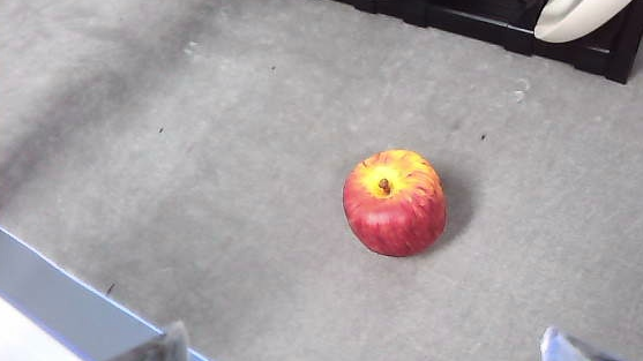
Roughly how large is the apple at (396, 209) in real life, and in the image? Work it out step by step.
Physical size ~ 7.4 cm
Opposite edges: (380, 152), (409, 255)
Apparent size = sqrt((409 - 380)**2 + (255 - 152)**2) = 107 px
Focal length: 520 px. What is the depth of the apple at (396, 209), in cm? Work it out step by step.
Distance from the camera = focal length * physical size / apparent size = 520 * 7.4 / 107 = 36.0 cm
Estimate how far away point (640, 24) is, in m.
0.358
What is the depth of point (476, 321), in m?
0.357
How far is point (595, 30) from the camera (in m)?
0.391
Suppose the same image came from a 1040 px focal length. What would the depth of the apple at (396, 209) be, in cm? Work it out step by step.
Distance from the camera = focal length * physical size / apparent size = 1040 * 7.4 / 107 = 71.9 cm
